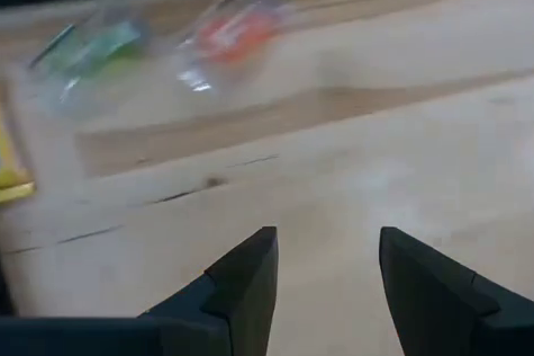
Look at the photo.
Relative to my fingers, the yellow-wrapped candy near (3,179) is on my left.
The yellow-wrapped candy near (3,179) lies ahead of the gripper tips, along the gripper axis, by 7.7 centimetres.
